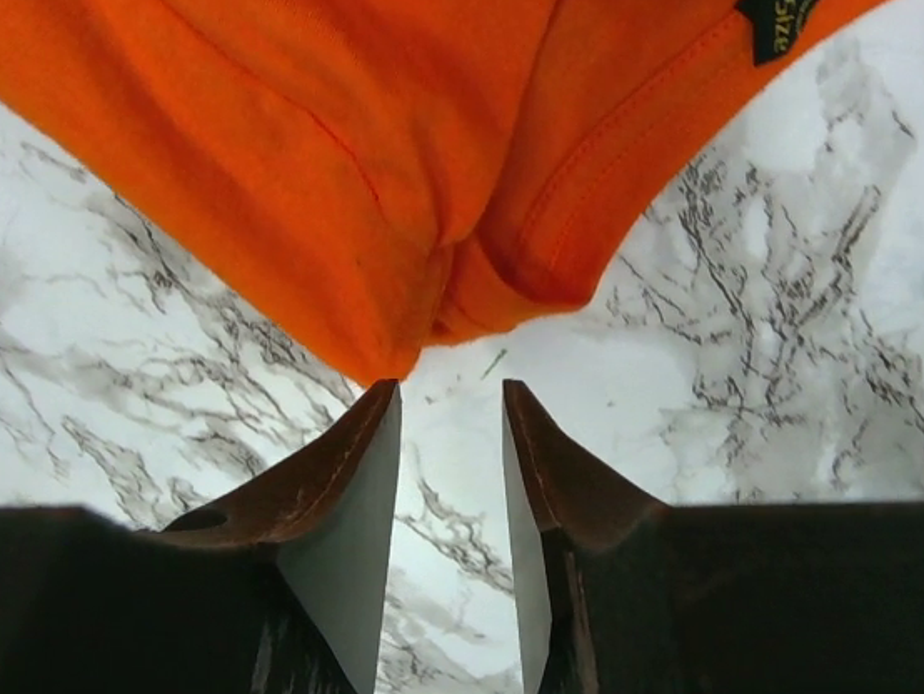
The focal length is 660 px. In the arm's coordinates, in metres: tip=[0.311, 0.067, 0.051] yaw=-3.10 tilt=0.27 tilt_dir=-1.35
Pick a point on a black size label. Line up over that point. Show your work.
Black size label: pixel (778, 4)
Spot straight below the gripper: (457, 327)
Error right in the picture ≈ 0.060 m
Error up in the picture ≈ 0.079 m
Picture right, in the arm's axes = (cos(yaw), sin(yaw)) = (cos(-3.10), sin(-3.10)) = (-0.999, -0.042)
Picture up, in the arm's axes = (-sin(yaw), cos(yaw)) = (0.042, -0.999)
Move = error right × picture right + error up × picture up = 0.060 × (-0.999, -0.042) + 0.079 × (0.042, -0.999) = (-0.057, -0.081) m
Goal = tip + move = (0.311, 0.067) + (-0.057, -0.081) = (0.254, -0.014) m
Length of the move = √((-0.057)² + (-0.081)²) = 0.099 m
Already lined up (within 0.02 m)? 0.099 ≥ 0.02, so no
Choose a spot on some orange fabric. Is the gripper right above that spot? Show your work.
Orange fabric: pixel (407, 117)
Spot straight below the gripper: (457, 327)
Error right in the picture ≈ -0.008 m
Error up in the picture ≈ 0.059 m
Picture right, in the arm's axes = (cos(yaw), sin(yaw)) = (cos(-3.10), sin(-3.10)) = (-0.999, -0.042)
Picture up, in the arm's axes = (-sin(yaw), cos(yaw)) = (0.042, -0.999)
Move = error right × picture right + error up × picture up = -0.008 × (-0.999, -0.042) + 0.059 × (0.042, -0.999) = (0.010, -0.059) m
Goal = tip + move = (0.311, 0.067) + (0.010, -0.059) = (0.321, 0.008) m
Length of the move = √(0.010² + (-0.059)²) = 0.060 m
Lined up (within 0.02 m)? 0.060 ≥ 0.02, so no
